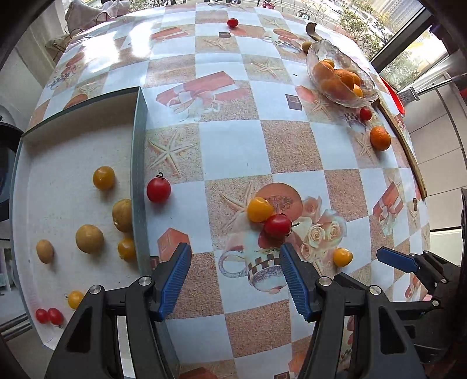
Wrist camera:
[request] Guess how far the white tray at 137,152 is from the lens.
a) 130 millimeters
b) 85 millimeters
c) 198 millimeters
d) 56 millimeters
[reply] a
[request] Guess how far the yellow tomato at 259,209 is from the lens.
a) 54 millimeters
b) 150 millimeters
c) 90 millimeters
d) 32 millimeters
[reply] b
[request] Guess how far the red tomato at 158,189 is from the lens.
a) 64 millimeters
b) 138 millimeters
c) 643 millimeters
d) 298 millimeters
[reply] b
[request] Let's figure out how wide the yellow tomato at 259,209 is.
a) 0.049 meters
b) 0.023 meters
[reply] b
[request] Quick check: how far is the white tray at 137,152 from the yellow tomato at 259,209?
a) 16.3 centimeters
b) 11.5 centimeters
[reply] b
